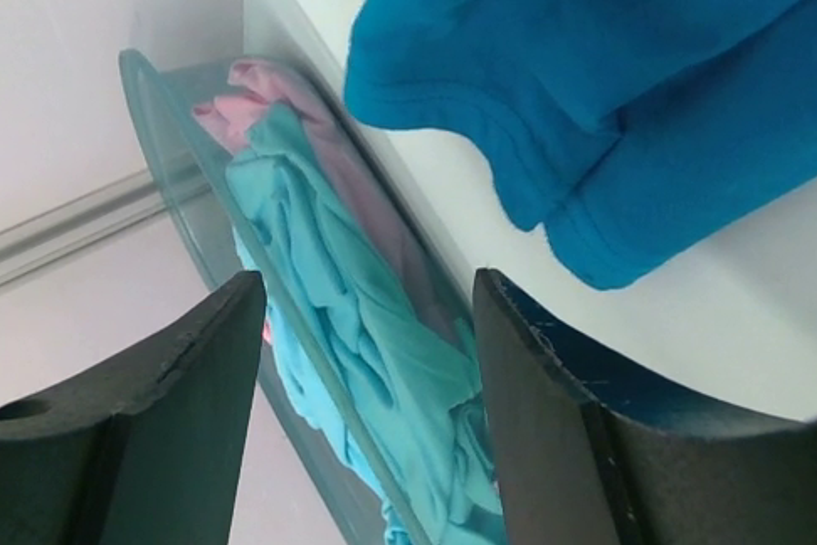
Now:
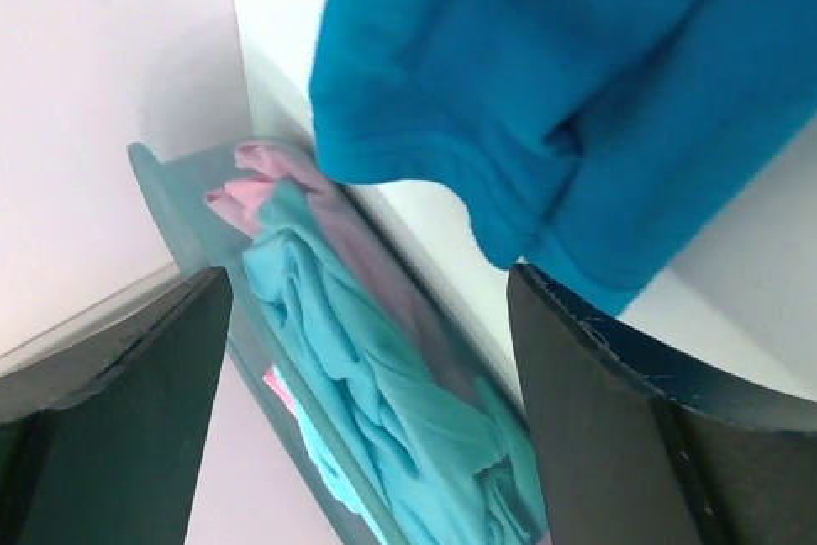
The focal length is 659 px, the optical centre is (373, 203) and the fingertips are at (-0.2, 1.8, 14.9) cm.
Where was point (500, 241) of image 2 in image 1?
[524, 203]
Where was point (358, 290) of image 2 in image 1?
[351, 223]
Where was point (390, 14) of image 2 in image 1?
out of view
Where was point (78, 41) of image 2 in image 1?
out of view
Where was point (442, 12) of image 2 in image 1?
out of view
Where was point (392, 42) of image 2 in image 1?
out of view
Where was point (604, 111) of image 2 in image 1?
[657, 96]
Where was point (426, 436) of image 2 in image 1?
[407, 370]
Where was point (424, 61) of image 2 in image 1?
[472, 17]
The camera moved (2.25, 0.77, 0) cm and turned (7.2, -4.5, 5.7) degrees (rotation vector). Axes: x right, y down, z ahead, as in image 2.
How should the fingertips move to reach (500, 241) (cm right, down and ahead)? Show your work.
In image 1: (524, 203)
Lens distortion: small
Without the rotation = (524, 203) rotated by (-7.2, 4.5, -5.7) degrees = (584, 269)
Parallax in x = 584 - 500 = 84 px
Pixels from centre = 584 - 373 = 211 px
Depth = (focal length · move right - pixels from centre · move ahead) / parallax = (659 · 2.25 - 211 · 0) / 84 = (1482.75 - 0) / 84 = 1482.75 / 84 = 17.7 cm
Right of the camera = (x - centre x) · depth / focal length = (500 - 373) · 17.7 / 659 = 3.4 cm
Down from the camera = (y - centre y) · depth / focal length = (241 - 203) · 17.7 / 659 = 1.0 cm
From the fingertips = (right, down, depth) - fingertips = (3.4, 1.0, 17.7) - (-0.2, 1.8, 14.9) = (3.6, -0.8, 2.8) cm
If I closed now, would that point be between the fingertips? no
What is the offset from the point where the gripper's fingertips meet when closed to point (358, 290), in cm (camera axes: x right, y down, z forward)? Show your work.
In image 1: (351, 223)
Lens distortion: small
Without the rotation = (351, 223) rotated by (-7.2, 4.5, -5.7) degrees = (409, 306)
Parallax in x = 409 - 358 = 51 px
Pixels from centre = 409 - 373 = 36 px
Depth = (focal length · move right - pixels from centre · move ahead) / parallax = (659 · 2.25 - 36 · 0) / 51 = (1482.75 - 0) / 51 = 1482.75 / 51 = 29.1 cm
Right of the camera = (x - centre x) · depth / focal length = (358 - 373) · 29.1 / 659 = -0.7 cm
Down from the camera = (y - centre y) · depth / focal length = (290 - 203) · 29.1 / 659 = 3.8 cm
From the fingertips = (right, down, depth) - fingertips = (-0.7, 3.8, 29.1) - (-0.2, 1.8, 14.9) = (-0.5, 2.0, 14.2) cm
If I closed now, would that point be between the fingertips? no
